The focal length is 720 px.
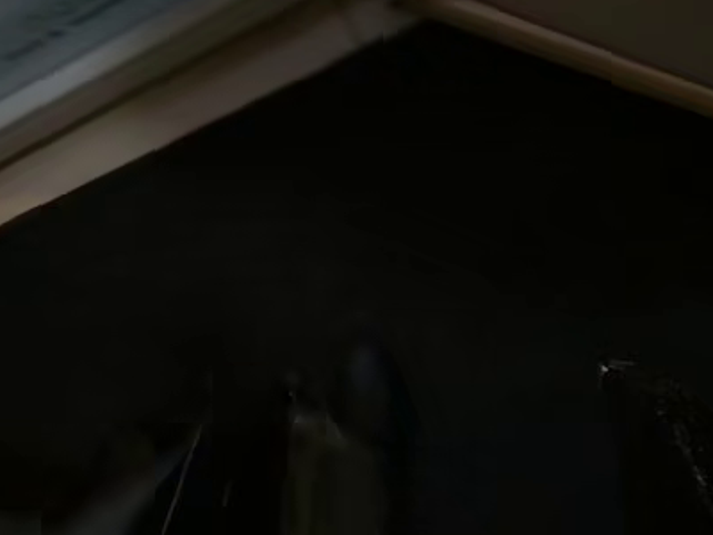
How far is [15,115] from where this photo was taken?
2.211 feet

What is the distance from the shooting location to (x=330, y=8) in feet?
2.369

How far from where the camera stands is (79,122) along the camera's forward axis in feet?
2.408

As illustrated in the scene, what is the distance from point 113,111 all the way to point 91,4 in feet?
0.489

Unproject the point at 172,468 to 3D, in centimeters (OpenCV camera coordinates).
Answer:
(-2.1, 2.3, 8.4)

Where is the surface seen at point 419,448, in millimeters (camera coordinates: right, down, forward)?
(59, 167, 656)

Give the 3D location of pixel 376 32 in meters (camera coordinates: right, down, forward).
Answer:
(0.021, -0.236, 0.716)

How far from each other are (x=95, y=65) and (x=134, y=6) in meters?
0.070

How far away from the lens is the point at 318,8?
723 mm

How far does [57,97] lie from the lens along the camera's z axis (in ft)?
2.202

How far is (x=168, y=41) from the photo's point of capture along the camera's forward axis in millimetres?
664

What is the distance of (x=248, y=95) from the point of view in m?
0.729

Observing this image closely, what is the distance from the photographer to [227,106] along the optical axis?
0.731 metres

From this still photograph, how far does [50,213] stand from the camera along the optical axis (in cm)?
74.8

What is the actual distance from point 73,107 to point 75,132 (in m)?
0.053
